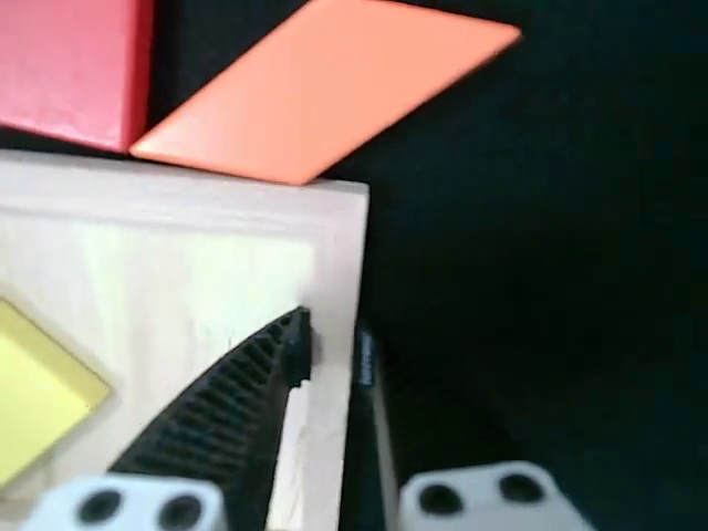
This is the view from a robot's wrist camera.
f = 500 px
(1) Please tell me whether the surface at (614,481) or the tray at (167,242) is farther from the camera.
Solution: The surface at (614,481) lies farther out.
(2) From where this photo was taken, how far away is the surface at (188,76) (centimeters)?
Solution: The camera is 10.3 cm from the surface at (188,76).
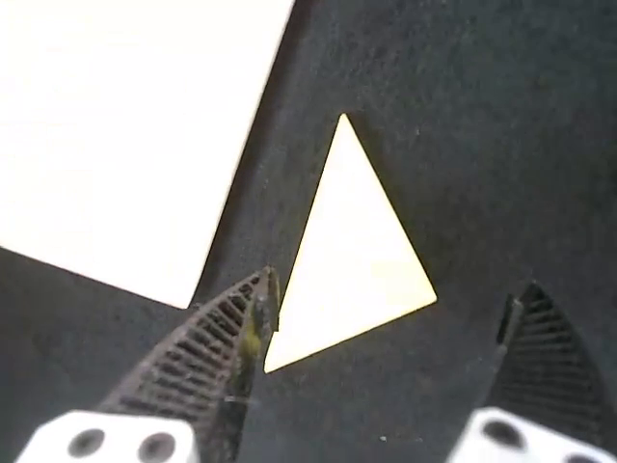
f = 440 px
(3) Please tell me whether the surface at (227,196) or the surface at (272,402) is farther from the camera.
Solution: The surface at (272,402) lies farther out.
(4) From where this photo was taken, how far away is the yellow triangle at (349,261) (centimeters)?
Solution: The camera is 15.4 cm from the yellow triangle at (349,261).
